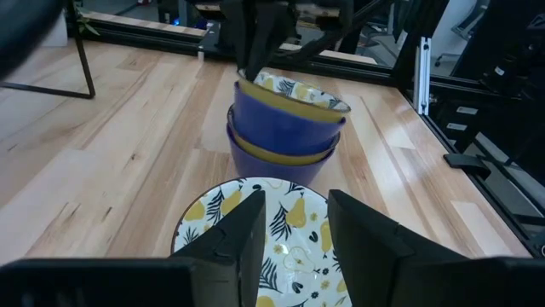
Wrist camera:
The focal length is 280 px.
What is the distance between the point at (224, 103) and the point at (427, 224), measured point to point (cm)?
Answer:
About 31.4 cm
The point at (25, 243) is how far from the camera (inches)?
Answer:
About 8.2 in
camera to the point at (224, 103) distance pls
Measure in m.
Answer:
About 0.425 m
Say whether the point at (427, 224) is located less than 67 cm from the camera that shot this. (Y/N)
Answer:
Y
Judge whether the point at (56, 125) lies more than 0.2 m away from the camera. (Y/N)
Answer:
Y
